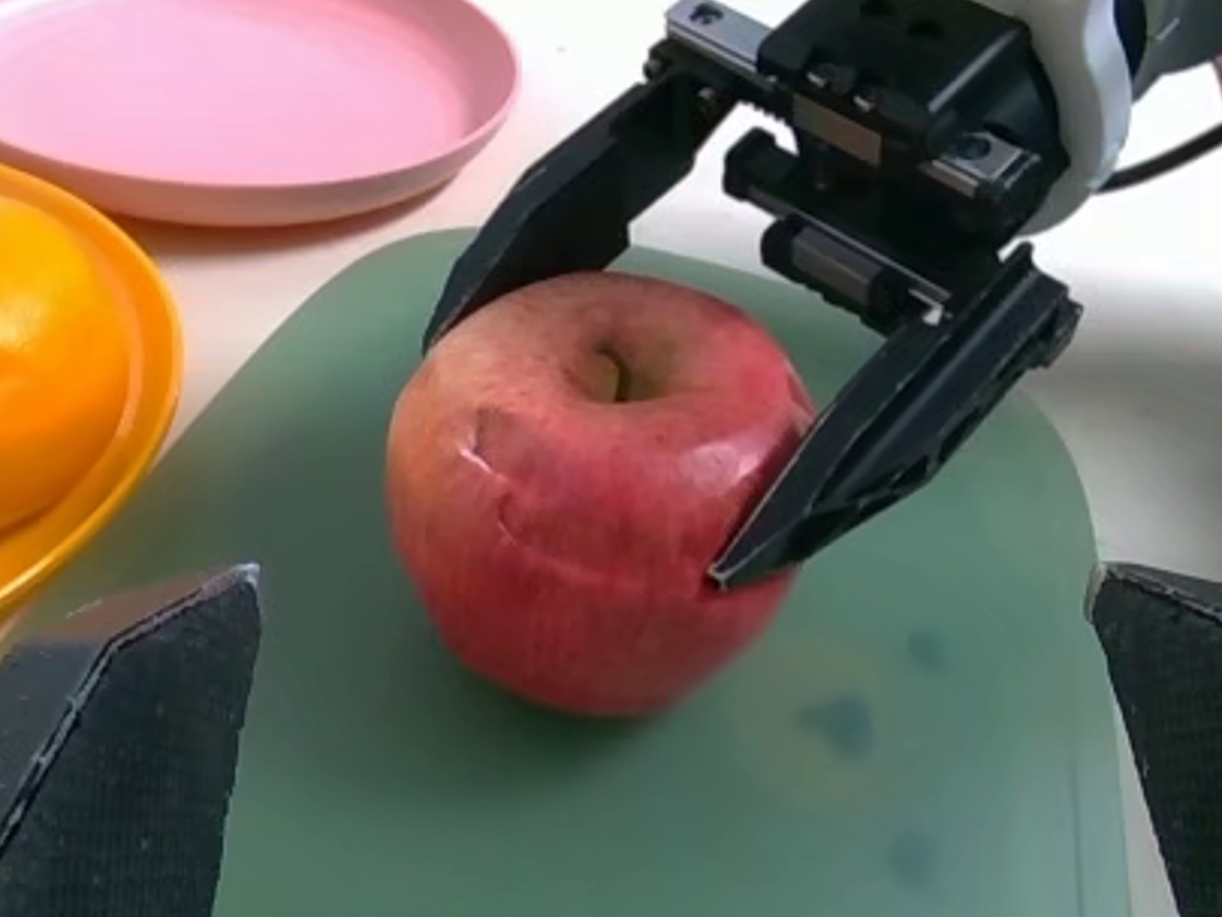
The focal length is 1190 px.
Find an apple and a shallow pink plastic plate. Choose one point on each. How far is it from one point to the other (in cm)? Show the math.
Apple: at (592, 429), depth ~ 18.6 cm
Shallow pink plastic plate: at (203, 76), depth ~ 40.0 cm
Gap across the image ~ 18.6 cm
Depth gap = 40.0 - 18.6 = 21.4 cm
Straight-line distance = sqrt(gap across the image**2 + depth gap**2) = sqrt(18.6**2 + 21.4**2) = 28.4 cm
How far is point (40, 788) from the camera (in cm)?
6.4
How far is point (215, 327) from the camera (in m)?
0.304
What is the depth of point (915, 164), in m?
0.200
